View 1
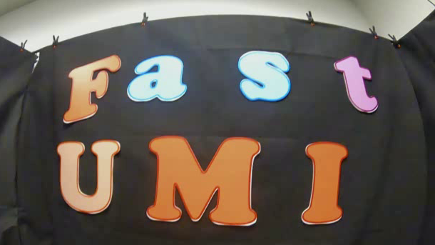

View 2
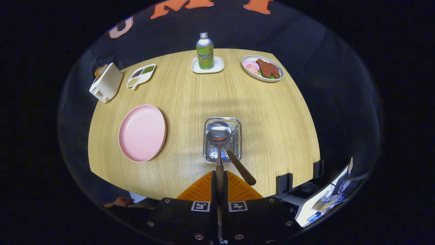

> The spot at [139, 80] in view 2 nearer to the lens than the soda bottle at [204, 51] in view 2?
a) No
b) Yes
a
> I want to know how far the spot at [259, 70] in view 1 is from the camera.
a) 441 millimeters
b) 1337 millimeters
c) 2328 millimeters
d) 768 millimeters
d
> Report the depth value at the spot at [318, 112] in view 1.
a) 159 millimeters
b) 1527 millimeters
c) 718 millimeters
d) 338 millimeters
c
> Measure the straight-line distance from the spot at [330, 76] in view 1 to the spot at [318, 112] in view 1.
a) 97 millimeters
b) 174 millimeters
b
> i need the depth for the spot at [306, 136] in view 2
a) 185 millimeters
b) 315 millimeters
b
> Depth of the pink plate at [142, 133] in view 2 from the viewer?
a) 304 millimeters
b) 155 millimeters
a
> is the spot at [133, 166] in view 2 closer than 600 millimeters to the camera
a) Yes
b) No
a
